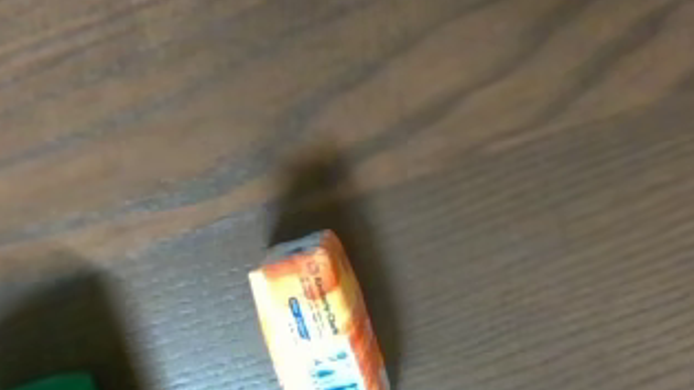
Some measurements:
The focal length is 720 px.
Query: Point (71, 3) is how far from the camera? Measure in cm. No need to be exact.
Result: 25
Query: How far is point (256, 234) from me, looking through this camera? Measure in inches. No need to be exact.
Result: 10
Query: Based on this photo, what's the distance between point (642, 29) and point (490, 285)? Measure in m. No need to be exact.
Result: 0.10
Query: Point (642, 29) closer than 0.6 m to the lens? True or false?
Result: True
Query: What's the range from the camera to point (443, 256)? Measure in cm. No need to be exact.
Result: 26
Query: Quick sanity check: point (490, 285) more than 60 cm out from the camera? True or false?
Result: False
